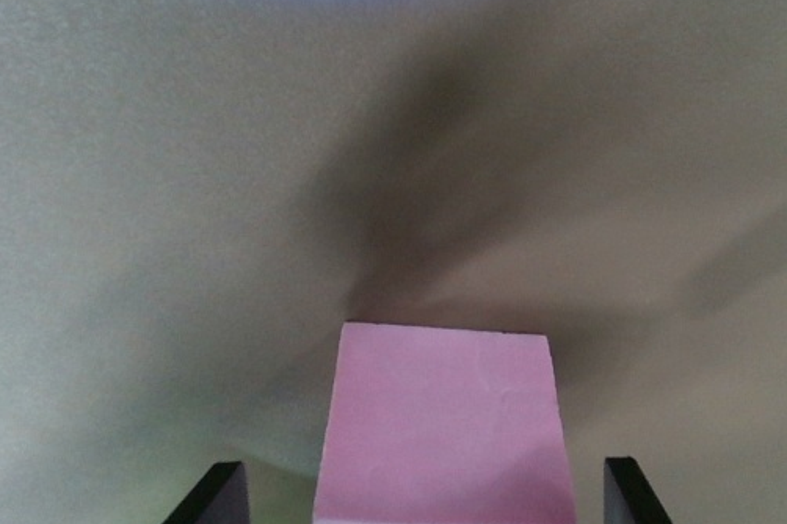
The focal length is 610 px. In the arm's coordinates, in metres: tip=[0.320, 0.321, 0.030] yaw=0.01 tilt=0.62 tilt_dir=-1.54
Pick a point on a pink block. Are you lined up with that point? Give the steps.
Pink block: at (441, 487)
Where the gripper would land, going straight down: (428, 466)
Error right in the image ≈ 0.004 m
Error up in the image ≈ 0.016 m (as if seen from straight overhead; perspective puts the point's pixel below the landing spot)
Image right, in the arm's axes = (cos(yaw), sin(yaw)) = (cos(0.01), sin(0.01)) = (1.000, 0.010)
Image up, in the arm's axes = (-sin(yaw), cos(yaw)) = (-0.010, 1.000)
Move = error right × image right + error up × image up = 0.004 × (1.000, 0.010) + 0.016 × (-0.010, 1.000) = (0.004, 0.016) m
New position = tip + move = (0.320, 0.321) + (0.004, 0.016) = (0.324, 0.337) m
Length of the move = √(0.004² + 0.016²) = 0.016 m
Lined up (within 0.02 m)? 0.016 < 0.02, so yes
